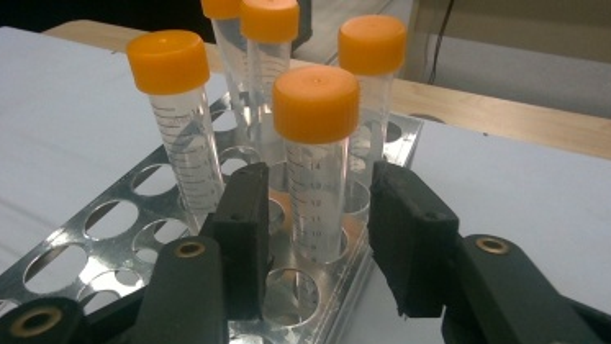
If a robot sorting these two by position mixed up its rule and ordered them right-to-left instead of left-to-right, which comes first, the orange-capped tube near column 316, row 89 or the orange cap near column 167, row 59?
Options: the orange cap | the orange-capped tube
the orange-capped tube

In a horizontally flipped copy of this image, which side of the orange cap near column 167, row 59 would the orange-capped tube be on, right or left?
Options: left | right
left

